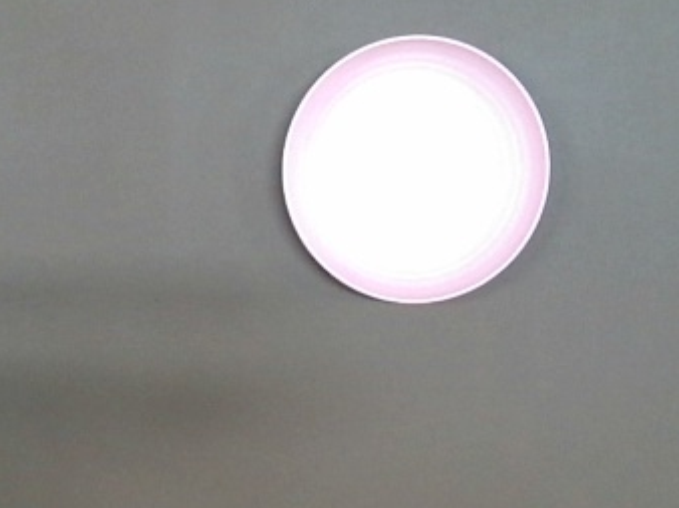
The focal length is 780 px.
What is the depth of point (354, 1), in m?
0.581
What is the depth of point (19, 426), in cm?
63.2
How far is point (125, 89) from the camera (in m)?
0.595
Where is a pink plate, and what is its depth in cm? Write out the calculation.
Position in the image: (414, 149)
Endpoints: (284, 169), (549, 169)
Apparent size = 549 - 284 = 265 px
Physical size: about 19.6 cm
Distance = focal length * physical size / apparent size = 780 * 19.6 / 265 = 57.7 cm
